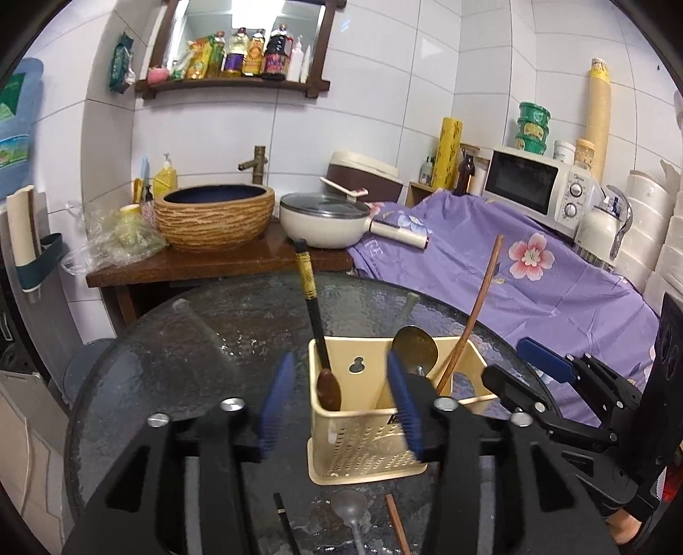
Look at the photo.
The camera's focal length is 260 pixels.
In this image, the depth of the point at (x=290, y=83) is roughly 28.5 in.
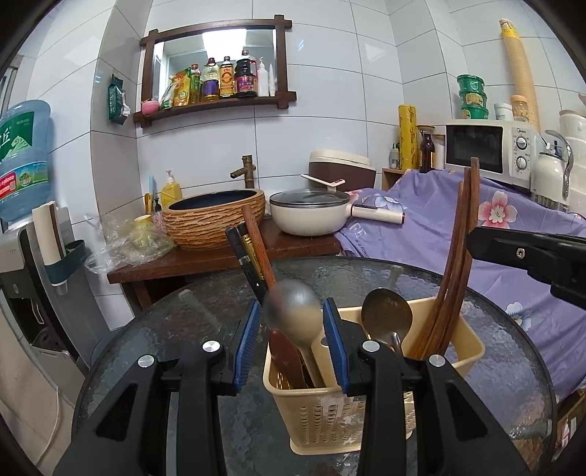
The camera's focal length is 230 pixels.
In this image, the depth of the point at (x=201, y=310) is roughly 16.2 in.
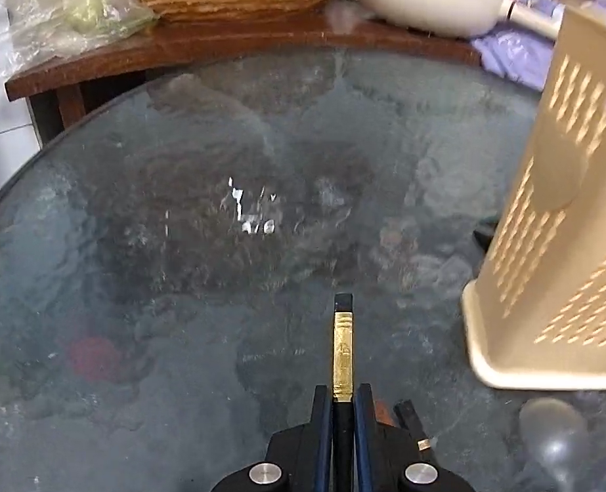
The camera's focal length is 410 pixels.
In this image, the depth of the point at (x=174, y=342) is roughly 7.1 in.
